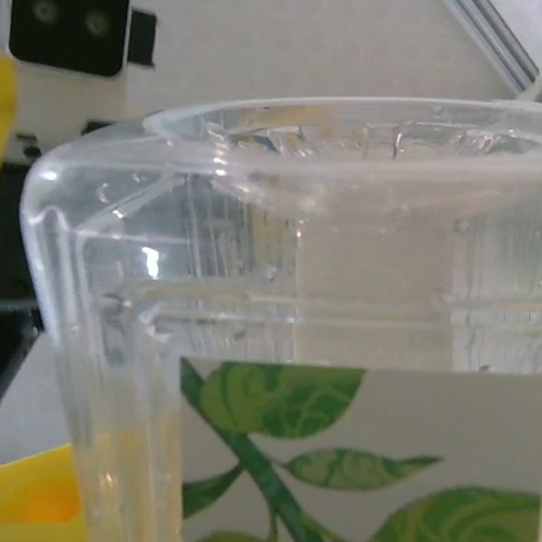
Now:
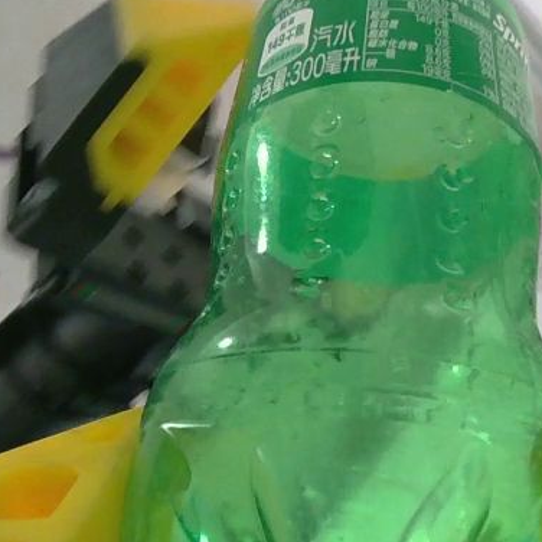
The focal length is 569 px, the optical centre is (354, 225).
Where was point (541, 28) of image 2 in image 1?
[497, 9]
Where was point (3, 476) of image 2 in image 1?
on the gripper
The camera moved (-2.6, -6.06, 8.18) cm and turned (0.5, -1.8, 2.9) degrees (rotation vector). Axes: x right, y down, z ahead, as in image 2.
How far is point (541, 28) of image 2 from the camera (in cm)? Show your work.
Match in image 1: (497, 9)
Lens distortion: small
Without the rotation = (497, 9) rotated by (-0.5, 1.8, -2.9) degrees = (505, 5)
Shift in x = 505 - 541 = -36 px
Pixels from centre = 505 - 354 = 151 px
Depth = (focal length * move right - pixels from centre * move ahead) / shift = (569 * (-2.6) - 151 * 8.18) / (-36) = (-1479.4 - 1235.18) / (-36) = -2714.58 / (-36) = 75.4 cm
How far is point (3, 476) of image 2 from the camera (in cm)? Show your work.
Match in image 1: it moves with the camera, so can't triangulate
Depth ≈ 7.0 cm
